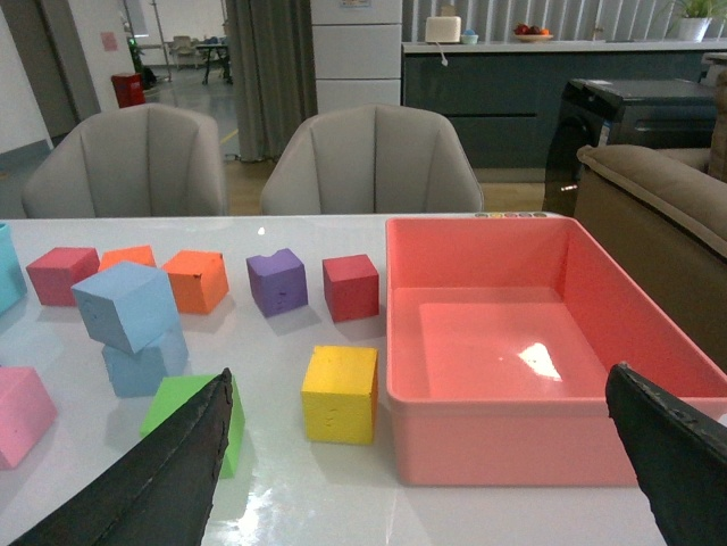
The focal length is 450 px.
How far ahead of the fingertips, along the approach axis, is the blue block located at (127, 307)? Reply in plain English. The axial distance from the jaws to the blue block located at (127, 307) is 26.5 centimeters.
Sideways move to line up with the blue block located at (127, 307), please. Reply in plain English. To be in line with the blue block located at (127, 307), the fingertips should slide 22.4 centimeters to the left.
